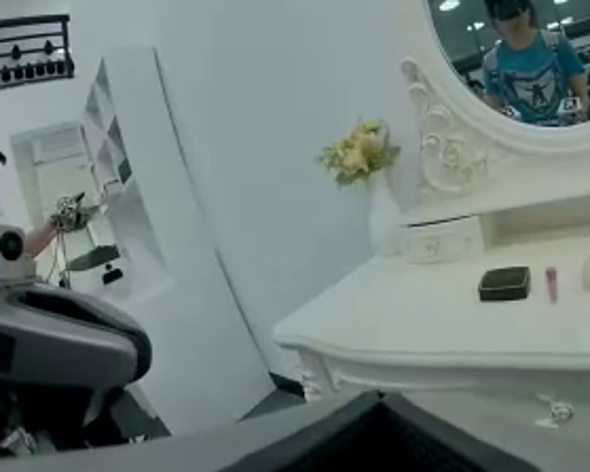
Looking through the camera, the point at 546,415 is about 25 cm away.
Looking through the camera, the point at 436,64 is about 56 cm away.
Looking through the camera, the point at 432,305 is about 41 cm away.
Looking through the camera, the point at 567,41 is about 40 cm away.
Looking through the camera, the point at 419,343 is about 34 cm away.
